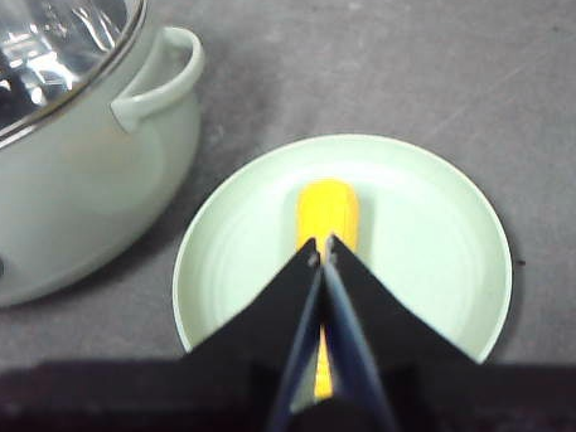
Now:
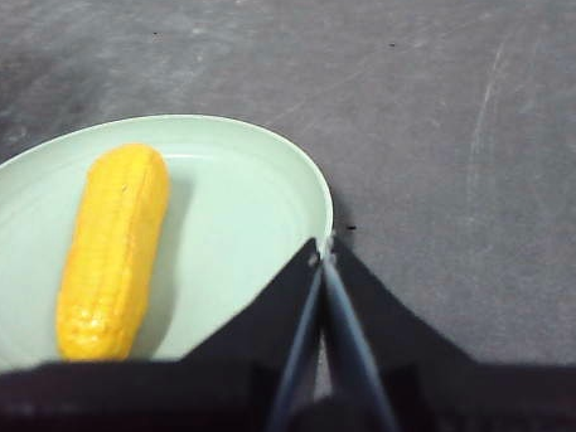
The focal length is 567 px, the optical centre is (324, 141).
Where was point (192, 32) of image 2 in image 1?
[349, 7]
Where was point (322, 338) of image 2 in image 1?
on the gripper
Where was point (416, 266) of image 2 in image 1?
out of view
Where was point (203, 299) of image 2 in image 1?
hidden
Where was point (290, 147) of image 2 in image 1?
[465, 181]
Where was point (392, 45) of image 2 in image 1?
[556, 30]
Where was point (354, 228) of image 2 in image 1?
[524, 263]
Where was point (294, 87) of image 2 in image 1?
[456, 85]
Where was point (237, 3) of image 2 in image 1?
out of view
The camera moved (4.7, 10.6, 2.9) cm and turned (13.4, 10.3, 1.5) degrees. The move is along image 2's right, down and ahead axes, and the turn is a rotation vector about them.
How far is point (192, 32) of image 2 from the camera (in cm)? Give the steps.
In image 1: (349, 7)
Lens distortion: small
Without the rotation = (349, 7) rotated by (-13.4, -10.3, -1.5) degrees = (245, 143)
Shift in y = 143 - 32 = 111 px
Pixels from centre = 143 - 141 = 2 px
Depth = (focal length × move down - pixels from centre × move ahead) / shift = (567 × 10.6 - 2 × 2.9) / 111 = (6010.2 - 5.8) / 111 = 6004.4 / 111 = 54.1 cm
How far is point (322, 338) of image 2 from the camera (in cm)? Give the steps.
In image 1: it moves with the camera, so can't triangulate
Depth ≈ 12.2 cm
